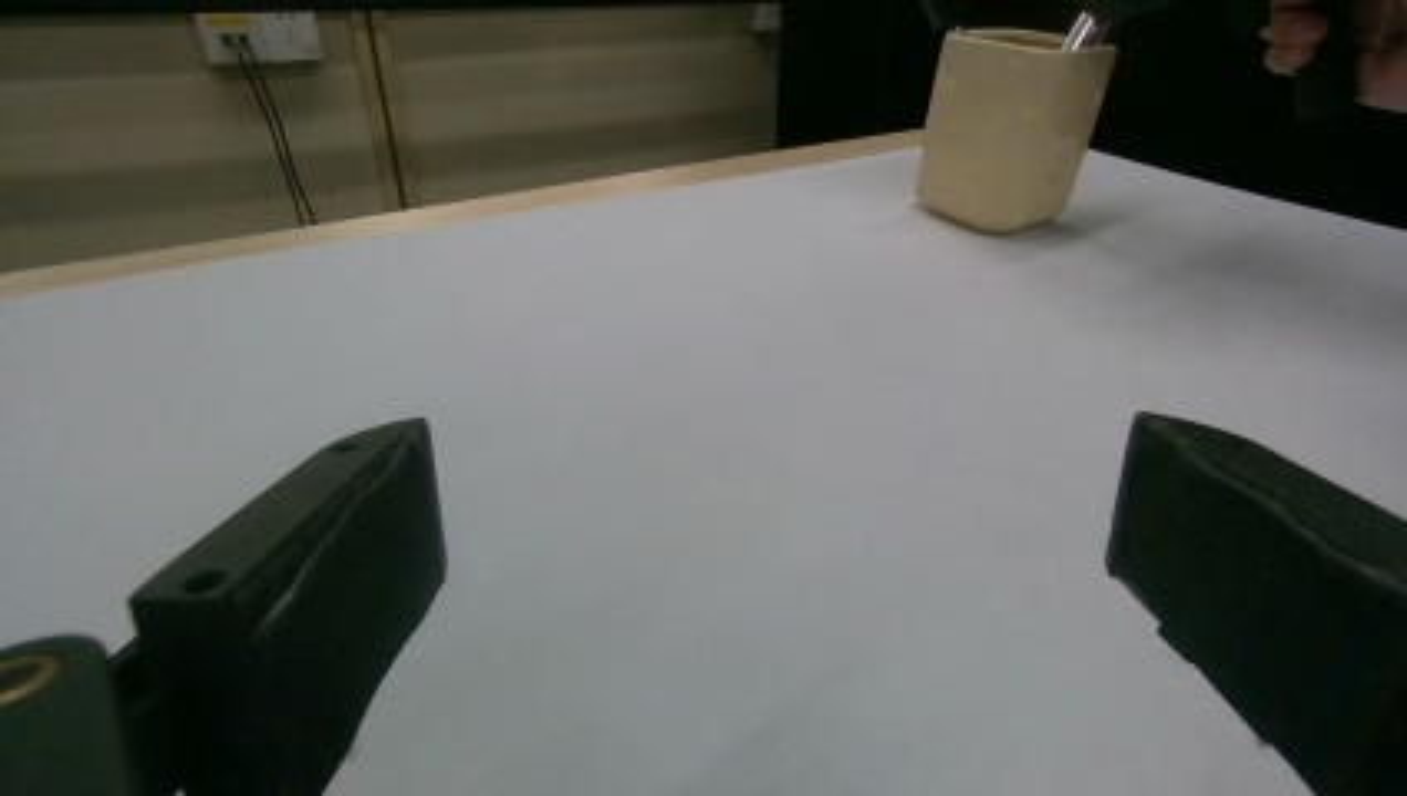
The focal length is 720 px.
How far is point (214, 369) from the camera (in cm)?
29.1
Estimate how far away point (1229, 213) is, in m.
0.514
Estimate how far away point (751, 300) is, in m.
0.365
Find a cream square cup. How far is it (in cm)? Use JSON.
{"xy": [1017, 91], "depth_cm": 40.5}
